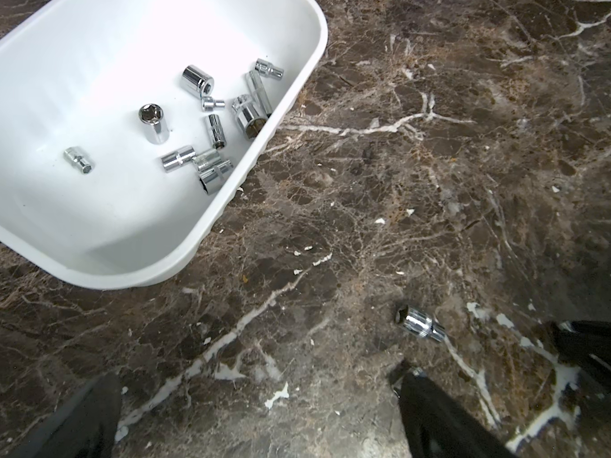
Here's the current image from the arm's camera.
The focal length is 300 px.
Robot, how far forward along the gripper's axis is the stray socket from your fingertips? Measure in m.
The stray socket is 0.090 m ahead.

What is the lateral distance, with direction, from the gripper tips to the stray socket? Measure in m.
From here, 0.106 m to the right.

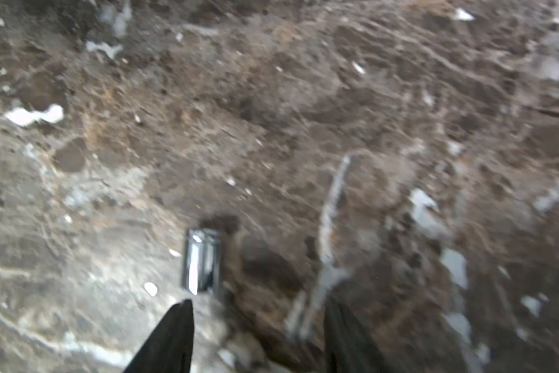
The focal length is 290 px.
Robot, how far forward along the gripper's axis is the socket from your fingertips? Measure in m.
The socket is 0.016 m ahead.

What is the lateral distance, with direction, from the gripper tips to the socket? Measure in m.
From here, 0.020 m to the left.

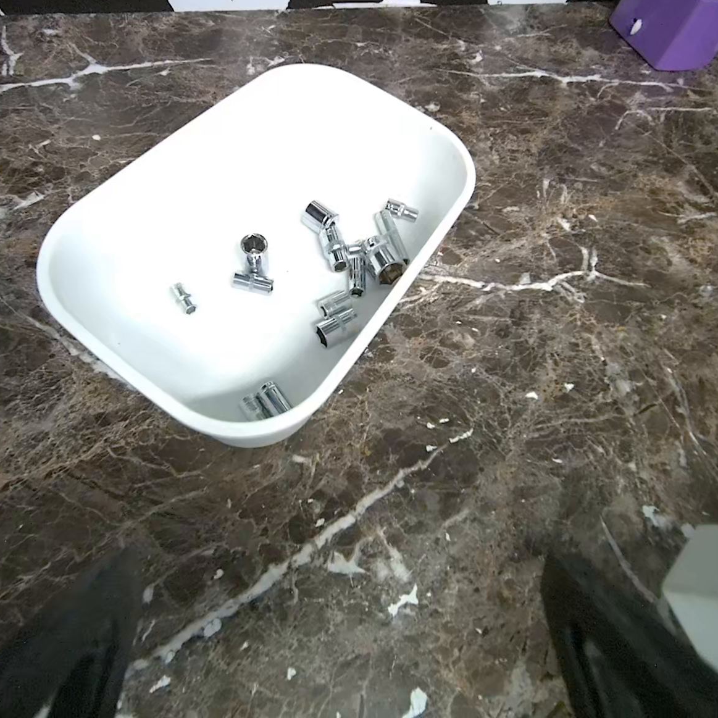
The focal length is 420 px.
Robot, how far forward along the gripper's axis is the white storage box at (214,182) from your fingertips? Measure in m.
The white storage box is 0.239 m ahead.

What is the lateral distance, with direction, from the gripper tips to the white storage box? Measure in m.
From here, 0.091 m to the left.

